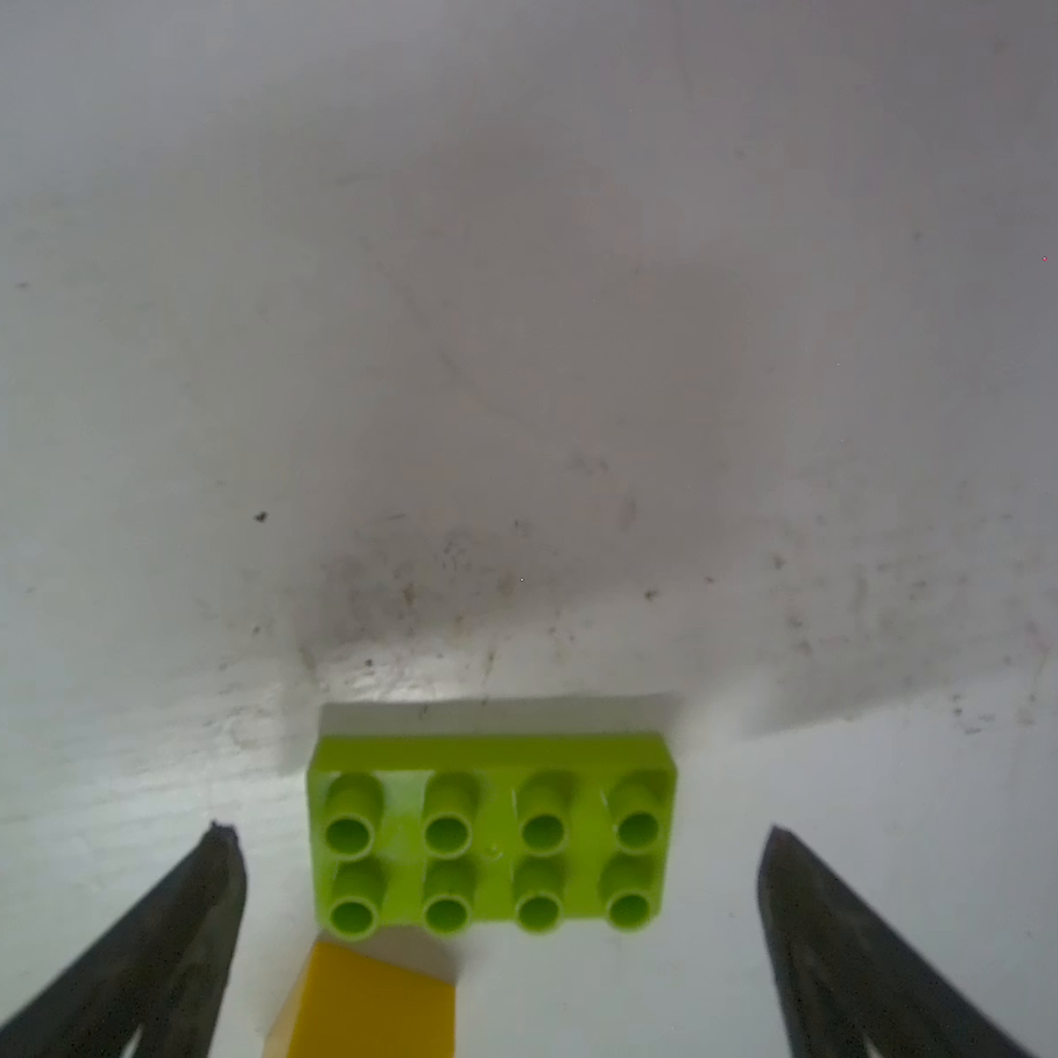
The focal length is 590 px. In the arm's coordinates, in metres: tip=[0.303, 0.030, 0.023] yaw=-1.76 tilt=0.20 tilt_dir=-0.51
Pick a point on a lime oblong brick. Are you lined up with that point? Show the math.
Lime oblong brick: at (492, 835)
Spot straight below the gripper: (490, 821)
Error right in the image ≈ 0.001 m
Error up in the image ≈ -0.003 m
Image right, in the arm's axes = (cos(yaw), sin(yaw)) = (cos(-1.76), sin(-1.76)) = (-0.188, -0.982)
Image up, in the arm's axes = (-sin(yaw), cos(yaw)) = (0.982, -0.188)
Move = error right × image right + error up × image up = 0.001 × (-0.188, -0.982) + (-0.003) × (0.982, -0.188) = (-0.003, 0.000) m
New position = tip + move = (0.303, 0.030) + (-0.003, 0.000) = (0.300, 0.030) m
Length of the move = √((-0.003)² + 0.000²) = 0.003 m
Lined up (within 0.02 m)? 0.003 < 0.02, so yes
